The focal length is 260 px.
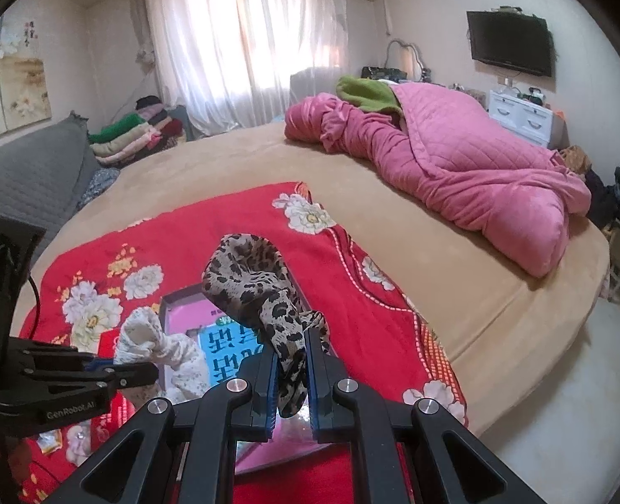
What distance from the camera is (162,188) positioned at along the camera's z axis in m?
0.911

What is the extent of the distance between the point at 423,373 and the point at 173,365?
281 mm

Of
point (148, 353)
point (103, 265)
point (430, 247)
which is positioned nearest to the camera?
point (148, 353)

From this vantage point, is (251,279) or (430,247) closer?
(251,279)

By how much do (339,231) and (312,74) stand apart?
2795 millimetres

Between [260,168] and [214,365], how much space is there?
763 mm

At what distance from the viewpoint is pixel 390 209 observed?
616 millimetres

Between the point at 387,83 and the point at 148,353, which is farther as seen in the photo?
the point at 387,83

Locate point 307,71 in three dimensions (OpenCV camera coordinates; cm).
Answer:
(-0.1, -206.0, 242.2)

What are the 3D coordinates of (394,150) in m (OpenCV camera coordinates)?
(0.255, -0.304, 0.705)

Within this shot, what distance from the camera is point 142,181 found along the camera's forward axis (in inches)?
41.83

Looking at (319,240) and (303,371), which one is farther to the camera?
(319,240)

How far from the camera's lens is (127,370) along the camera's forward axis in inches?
5.48

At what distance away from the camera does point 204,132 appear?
2308 millimetres

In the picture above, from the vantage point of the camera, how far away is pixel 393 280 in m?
0.423

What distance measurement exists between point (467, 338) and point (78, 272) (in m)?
0.905

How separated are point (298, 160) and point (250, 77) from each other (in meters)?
2.042

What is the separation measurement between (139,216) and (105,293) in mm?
378

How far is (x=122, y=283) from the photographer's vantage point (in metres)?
0.473

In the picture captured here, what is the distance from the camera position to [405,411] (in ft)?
0.219

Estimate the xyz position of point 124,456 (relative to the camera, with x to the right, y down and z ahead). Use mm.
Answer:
(-48, 53, 38)

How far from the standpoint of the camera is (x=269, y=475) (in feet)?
0.639

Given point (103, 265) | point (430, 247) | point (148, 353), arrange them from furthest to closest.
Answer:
point (103, 265), point (430, 247), point (148, 353)
